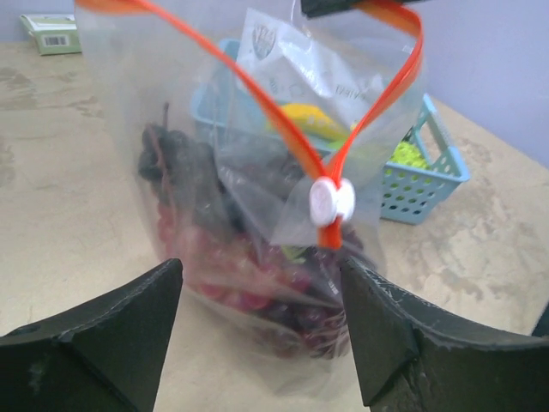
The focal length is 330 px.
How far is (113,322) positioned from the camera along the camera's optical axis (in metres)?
0.084

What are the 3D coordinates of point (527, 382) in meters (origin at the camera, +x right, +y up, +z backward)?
(0.034, -0.024, -0.045)

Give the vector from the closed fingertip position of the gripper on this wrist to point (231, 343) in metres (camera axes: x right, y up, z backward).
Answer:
(-0.029, -0.079, -0.109)

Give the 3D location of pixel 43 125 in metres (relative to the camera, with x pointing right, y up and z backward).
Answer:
(-0.266, 0.094, -0.373)

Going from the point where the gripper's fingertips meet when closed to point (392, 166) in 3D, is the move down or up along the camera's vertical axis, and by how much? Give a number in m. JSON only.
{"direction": "up", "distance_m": 0.067}

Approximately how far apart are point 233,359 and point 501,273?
32.0 centimetres

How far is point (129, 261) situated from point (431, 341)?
0.884ft

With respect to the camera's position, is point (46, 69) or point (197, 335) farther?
point (46, 69)

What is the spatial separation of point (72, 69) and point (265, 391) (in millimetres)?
483

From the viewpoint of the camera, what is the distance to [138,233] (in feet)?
1.002

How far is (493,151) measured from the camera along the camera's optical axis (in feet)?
1.924

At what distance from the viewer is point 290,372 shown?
0.252 metres

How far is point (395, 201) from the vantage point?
0.367 meters

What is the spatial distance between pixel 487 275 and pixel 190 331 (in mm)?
326

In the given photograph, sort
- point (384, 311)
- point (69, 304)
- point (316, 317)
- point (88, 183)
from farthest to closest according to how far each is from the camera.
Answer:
point (88, 183), point (69, 304), point (316, 317), point (384, 311)

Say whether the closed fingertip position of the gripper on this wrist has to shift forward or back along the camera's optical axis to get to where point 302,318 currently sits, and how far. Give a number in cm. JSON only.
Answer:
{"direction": "forward", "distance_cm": 6.0}

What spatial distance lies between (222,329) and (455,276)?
0.257m

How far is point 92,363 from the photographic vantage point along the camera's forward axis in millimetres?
74

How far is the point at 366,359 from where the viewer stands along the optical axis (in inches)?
4.25

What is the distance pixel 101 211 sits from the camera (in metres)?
0.312

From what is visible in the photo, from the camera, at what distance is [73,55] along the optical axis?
1.600 feet

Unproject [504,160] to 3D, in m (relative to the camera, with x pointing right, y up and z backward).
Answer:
(0.394, 0.085, -0.575)

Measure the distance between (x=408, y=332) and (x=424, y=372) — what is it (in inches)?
0.42

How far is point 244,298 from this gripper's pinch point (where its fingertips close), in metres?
0.072

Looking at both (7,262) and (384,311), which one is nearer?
(384,311)

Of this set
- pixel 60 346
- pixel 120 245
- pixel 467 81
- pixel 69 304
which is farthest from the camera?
pixel 467 81

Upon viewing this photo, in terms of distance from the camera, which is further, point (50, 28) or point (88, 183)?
point (50, 28)
